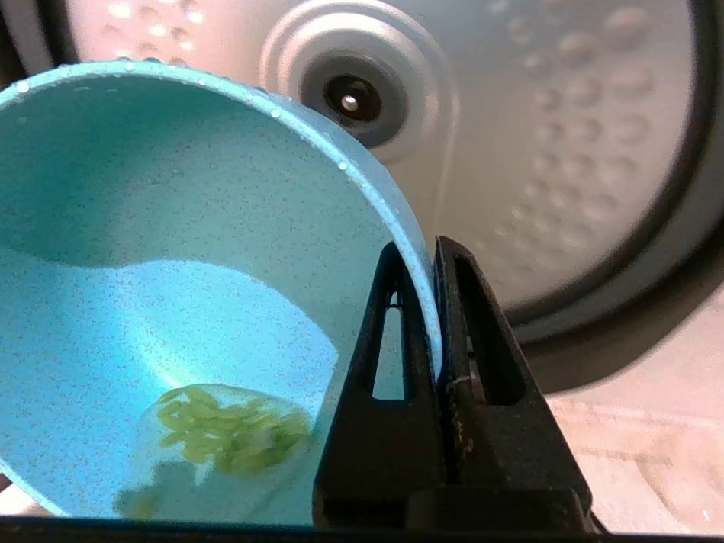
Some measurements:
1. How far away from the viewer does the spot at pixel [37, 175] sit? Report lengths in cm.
11.9 cm
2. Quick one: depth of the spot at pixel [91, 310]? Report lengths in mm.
145 mm
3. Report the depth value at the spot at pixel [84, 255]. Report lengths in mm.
140 mm
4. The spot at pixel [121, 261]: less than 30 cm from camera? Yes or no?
yes
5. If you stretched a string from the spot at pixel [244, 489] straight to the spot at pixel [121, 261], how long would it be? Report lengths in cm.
7.6 cm
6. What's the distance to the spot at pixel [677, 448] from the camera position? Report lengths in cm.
42.2 cm
